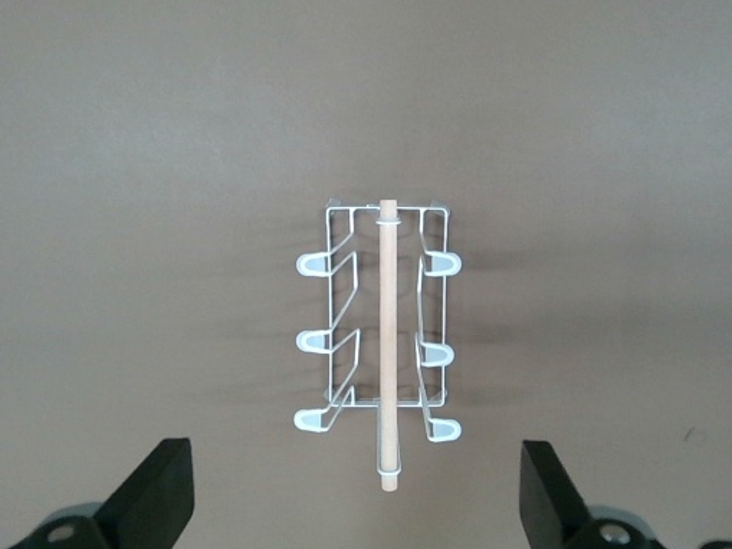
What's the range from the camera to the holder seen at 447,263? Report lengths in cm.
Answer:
Approx. 50.6 centimeters
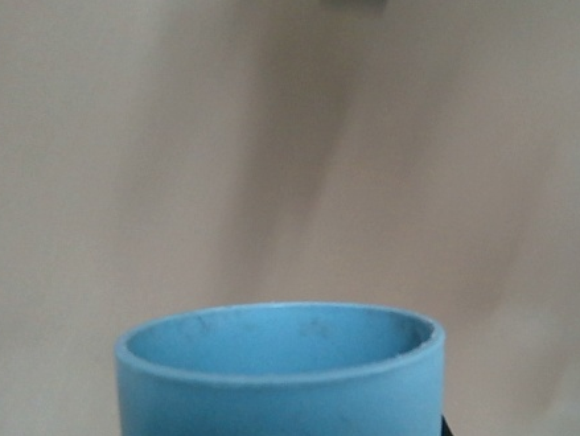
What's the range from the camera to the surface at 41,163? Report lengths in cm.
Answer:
Approx. 41.9 centimeters
